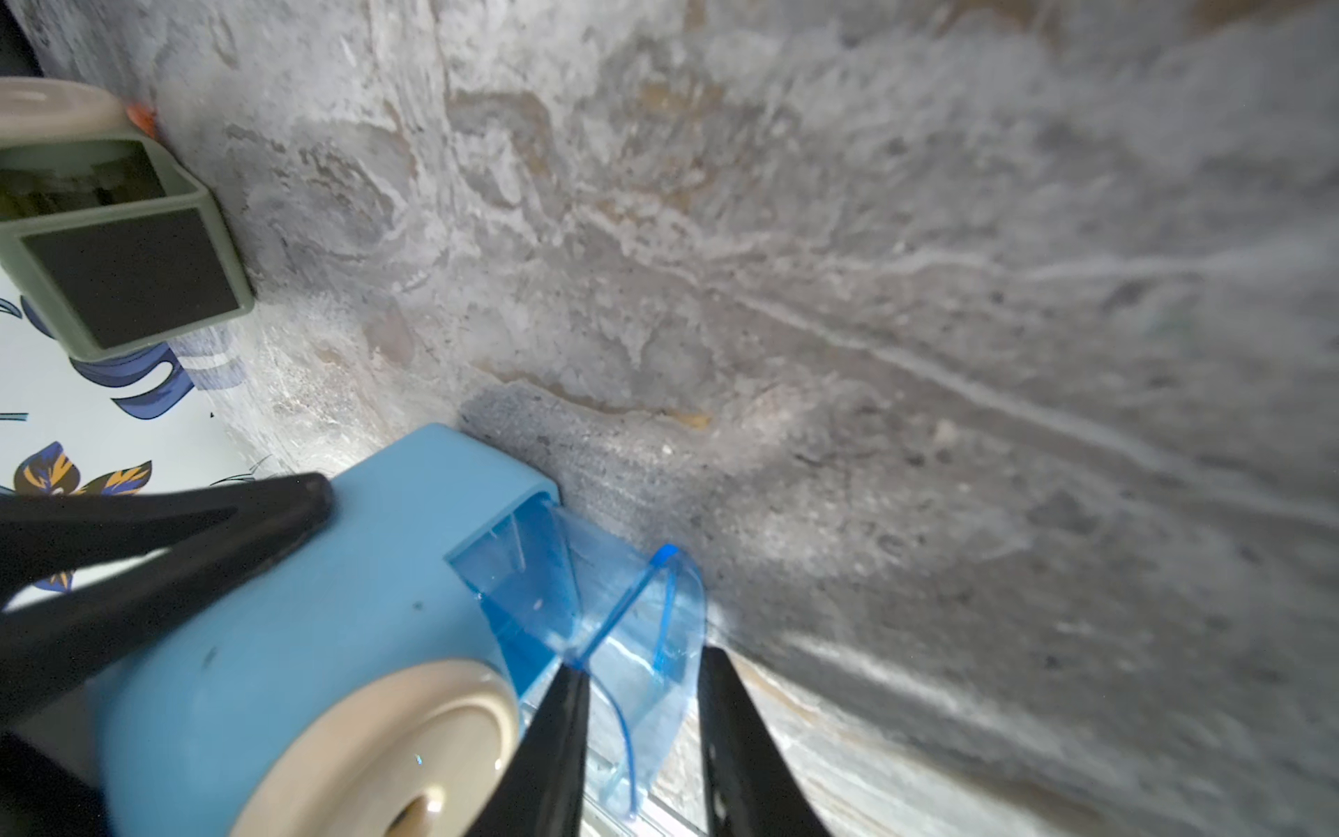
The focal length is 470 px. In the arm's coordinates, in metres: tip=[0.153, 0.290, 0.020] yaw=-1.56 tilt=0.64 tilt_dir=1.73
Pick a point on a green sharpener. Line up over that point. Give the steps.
Green sharpener: at (118, 254)
Spot straight below the gripper: (652, 677)
Error right in the picture ≈ -0.208 m
Error up in the picture ≈ 0.050 m
Picture right, in the arm's axes = (cos(yaw), sin(yaw)) = (cos(-1.56), sin(-1.56)) = (0.011, -1.000)
Picture up, in the arm's axes = (-sin(yaw), cos(yaw)) = (1.000, 0.011)
Move = error right · picture right + error up · picture up = -0.208 · (0.011, -1.000) + 0.050 · (1.000, 0.011) = (0.048, 0.209) m
Target = tip + move = (0.153, 0.290) + (0.048, 0.209) = (0.201, 0.499) m
Length of the move = √(0.048² + 0.209²) = 0.214 m
Lined up before moving (within 0.02 m)? 0.214 ≥ 0.02, so no
